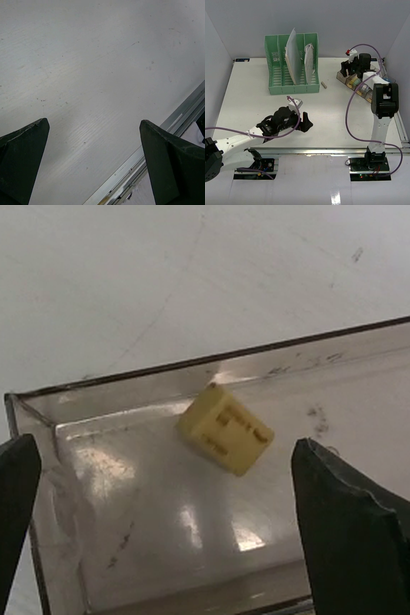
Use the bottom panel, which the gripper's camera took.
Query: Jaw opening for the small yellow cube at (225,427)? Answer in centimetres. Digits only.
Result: 3.4
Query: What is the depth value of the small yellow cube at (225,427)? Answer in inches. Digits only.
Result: 8.7
